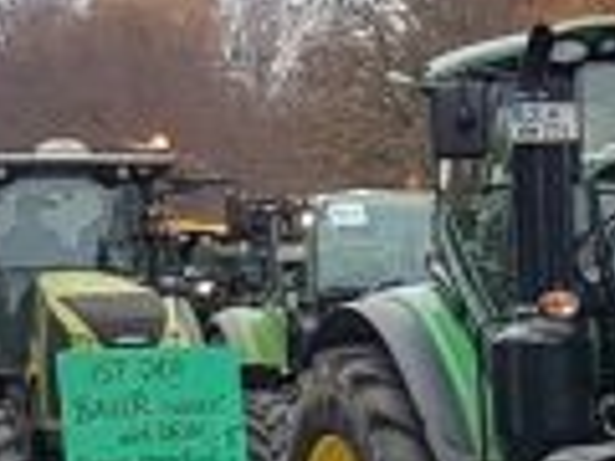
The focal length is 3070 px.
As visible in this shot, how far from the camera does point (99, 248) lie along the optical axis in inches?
750

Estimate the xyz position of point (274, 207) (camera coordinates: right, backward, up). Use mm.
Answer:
(-259, -24278, 181)

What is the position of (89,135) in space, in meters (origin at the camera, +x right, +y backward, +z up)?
(-5.53, -78.79, 2.41)

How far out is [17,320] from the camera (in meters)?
18.4

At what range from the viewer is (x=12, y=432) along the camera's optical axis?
1616 centimetres

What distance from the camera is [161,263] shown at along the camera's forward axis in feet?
62.6

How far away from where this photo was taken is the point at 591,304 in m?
9.03

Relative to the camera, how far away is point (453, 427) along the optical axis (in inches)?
370

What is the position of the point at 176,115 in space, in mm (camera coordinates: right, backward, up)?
(-3347, -79514, 2961)

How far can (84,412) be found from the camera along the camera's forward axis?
15920 mm

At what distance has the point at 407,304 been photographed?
32.9ft

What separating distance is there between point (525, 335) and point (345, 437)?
1346 millimetres

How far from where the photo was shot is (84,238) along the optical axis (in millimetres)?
19050
